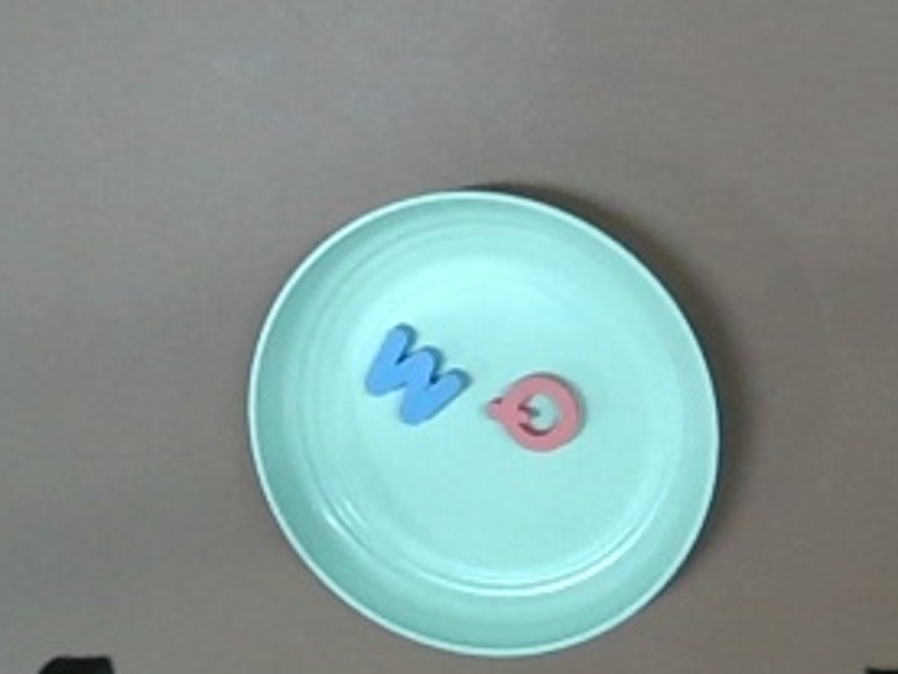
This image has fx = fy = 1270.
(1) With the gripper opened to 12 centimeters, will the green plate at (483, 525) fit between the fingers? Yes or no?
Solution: no
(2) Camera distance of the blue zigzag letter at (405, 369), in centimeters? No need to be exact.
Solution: 54
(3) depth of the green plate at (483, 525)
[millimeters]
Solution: 550
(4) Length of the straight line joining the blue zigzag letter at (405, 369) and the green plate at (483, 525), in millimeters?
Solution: 77
